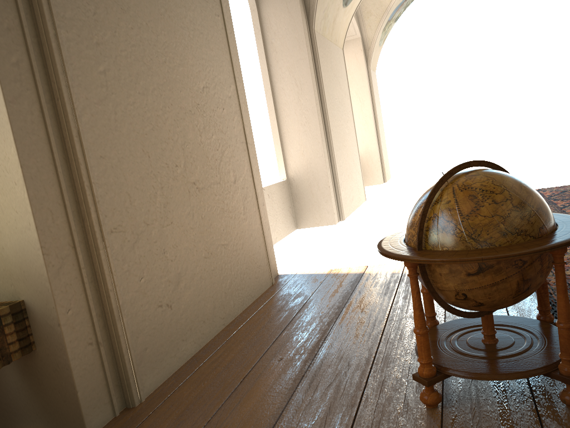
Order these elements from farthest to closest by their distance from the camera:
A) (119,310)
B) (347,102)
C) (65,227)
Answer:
(347,102)
(119,310)
(65,227)

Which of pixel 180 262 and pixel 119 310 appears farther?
pixel 180 262

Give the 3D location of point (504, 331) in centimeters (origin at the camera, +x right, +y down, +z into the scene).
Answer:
(151, 74, 341)

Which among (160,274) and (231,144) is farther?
(231,144)

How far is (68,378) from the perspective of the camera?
11.0ft

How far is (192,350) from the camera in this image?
4608mm

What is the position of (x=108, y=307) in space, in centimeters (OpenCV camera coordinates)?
(-131, 62, 367)

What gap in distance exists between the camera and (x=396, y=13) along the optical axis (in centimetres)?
1790

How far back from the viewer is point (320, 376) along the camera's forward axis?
3.74m

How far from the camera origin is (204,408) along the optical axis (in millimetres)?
3562

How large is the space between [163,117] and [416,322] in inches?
117

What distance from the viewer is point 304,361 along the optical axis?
405cm

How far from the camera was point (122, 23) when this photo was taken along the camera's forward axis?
13.7 feet

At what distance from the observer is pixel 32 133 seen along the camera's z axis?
327 centimetres

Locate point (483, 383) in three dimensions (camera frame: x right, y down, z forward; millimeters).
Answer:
(1297, 1043, 3225)

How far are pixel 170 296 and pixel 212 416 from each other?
1.28 metres

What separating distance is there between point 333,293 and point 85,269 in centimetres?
301

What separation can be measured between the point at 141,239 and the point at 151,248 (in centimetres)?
15

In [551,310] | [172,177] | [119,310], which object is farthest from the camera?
[172,177]

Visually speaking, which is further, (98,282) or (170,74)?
(170,74)

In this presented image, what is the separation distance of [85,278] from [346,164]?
30.3 ft

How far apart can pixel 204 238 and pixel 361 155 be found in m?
13.8

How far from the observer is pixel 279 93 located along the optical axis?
10.6m
